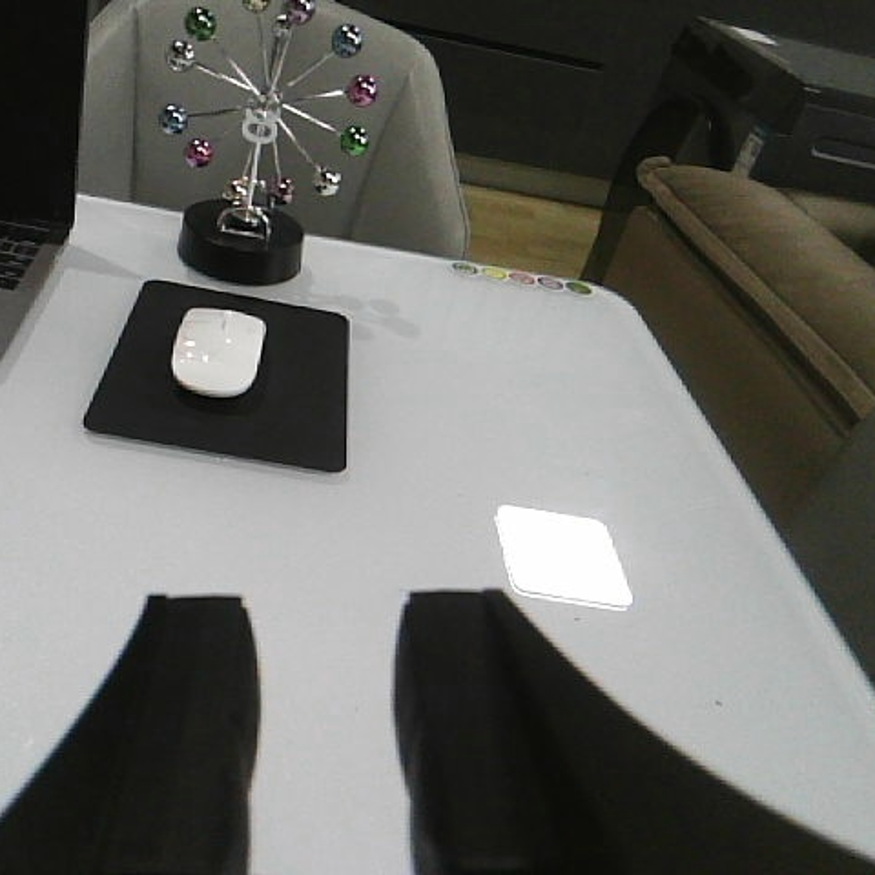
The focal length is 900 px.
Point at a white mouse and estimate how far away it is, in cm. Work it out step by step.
Pixel: (221, 341)
Edges: (176, 343), (258, 361)
Size in the image = sqrt((258 - 176)^2 + (361 - 343)^2) = 84 px
True size ≈ 5.6 cm
Depth = focal length * true size / size in the image = 900 * 5.6 / 84 = 60.0 cm
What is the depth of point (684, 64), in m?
2.05
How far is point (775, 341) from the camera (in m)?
1.20
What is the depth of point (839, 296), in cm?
118.2
